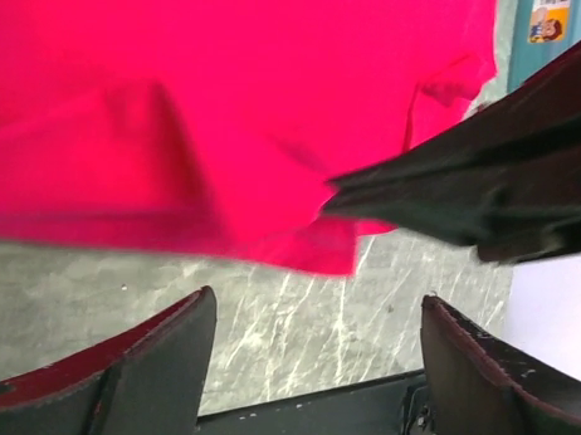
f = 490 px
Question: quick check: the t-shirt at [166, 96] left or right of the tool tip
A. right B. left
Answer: B

